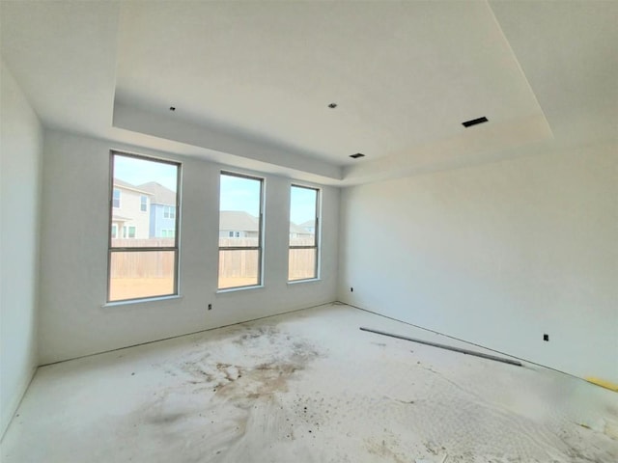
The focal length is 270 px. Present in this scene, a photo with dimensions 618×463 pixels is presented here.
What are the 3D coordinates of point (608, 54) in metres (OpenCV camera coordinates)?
(1.88, -1.11, 1.67)

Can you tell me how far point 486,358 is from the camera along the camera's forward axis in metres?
3.44

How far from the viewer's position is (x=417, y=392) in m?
2.64

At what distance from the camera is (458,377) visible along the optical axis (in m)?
2.94

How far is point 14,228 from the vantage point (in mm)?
2152

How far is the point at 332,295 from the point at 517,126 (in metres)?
4.45

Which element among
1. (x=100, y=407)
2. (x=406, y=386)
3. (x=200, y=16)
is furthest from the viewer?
(x=406, y=386)

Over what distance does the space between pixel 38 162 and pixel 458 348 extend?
549cm

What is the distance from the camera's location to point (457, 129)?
3.37m

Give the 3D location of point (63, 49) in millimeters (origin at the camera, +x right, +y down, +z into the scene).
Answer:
(-1523, -1128, 1646)

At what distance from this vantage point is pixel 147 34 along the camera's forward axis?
187 cm

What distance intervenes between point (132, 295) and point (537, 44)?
471 centimetres

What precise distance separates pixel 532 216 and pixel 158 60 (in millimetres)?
4485

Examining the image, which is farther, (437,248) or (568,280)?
(437,248)

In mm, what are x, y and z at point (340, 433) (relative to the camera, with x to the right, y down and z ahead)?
(244, 1573, 2064)

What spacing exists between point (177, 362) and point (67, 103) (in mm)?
2853

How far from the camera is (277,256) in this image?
16.6 feet

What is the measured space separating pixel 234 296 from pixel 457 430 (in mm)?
3447

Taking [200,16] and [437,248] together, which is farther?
[437,248]

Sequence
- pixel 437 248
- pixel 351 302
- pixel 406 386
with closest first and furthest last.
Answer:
pixel 406 386
pixel 437 248
pixel 351 302

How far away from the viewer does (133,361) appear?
311 cm

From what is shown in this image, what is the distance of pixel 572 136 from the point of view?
2.82 m

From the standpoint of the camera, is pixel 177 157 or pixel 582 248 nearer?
pixel 582 248
